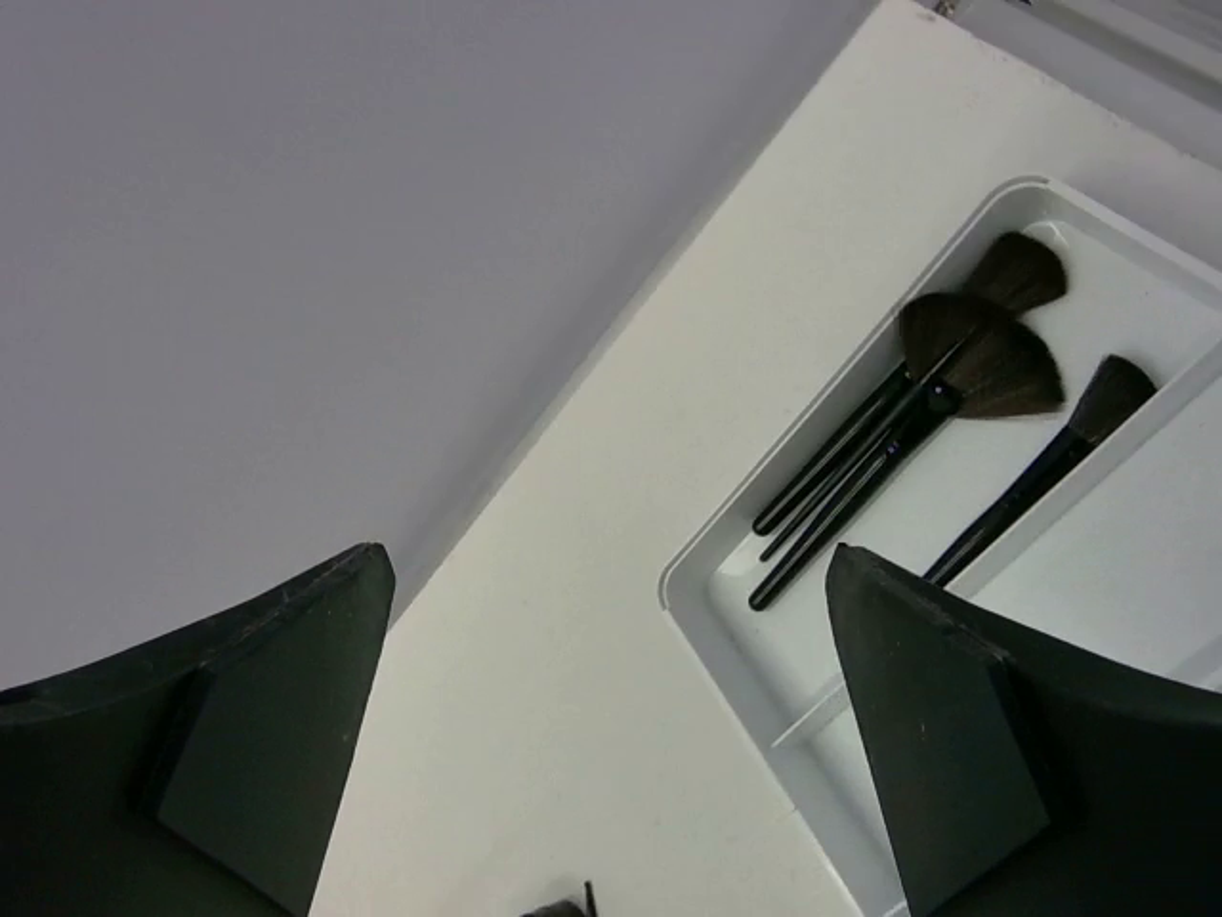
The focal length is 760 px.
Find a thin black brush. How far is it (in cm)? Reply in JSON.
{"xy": [1117, 390], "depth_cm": 29.5}
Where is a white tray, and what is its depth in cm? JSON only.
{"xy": [1117, 574], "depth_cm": 29.3}
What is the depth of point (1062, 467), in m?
0.309
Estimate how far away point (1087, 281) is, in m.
0.315
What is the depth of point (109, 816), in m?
0.068
